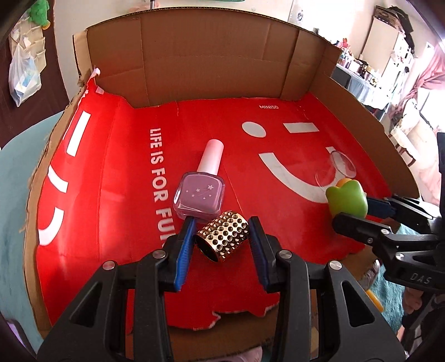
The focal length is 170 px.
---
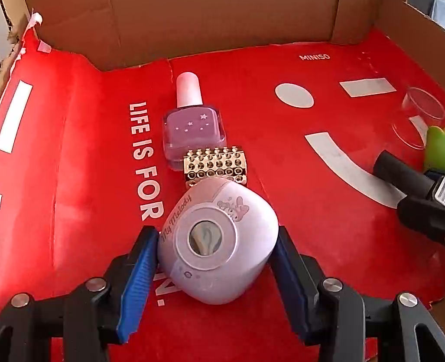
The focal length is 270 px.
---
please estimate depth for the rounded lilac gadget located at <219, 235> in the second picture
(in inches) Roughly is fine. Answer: 4
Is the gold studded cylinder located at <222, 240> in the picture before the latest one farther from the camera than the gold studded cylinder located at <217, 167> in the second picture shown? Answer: No.
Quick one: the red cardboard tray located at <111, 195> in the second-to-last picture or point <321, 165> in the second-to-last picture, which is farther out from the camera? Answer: point <321, 165> in the second-to-last picture
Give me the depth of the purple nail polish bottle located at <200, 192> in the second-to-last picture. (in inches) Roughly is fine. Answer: 5
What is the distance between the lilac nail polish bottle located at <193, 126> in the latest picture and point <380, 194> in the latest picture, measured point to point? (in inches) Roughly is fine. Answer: 5
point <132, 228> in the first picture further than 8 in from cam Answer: No.
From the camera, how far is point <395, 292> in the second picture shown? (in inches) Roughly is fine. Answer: 5
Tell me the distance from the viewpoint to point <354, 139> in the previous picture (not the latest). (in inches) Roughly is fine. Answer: 8
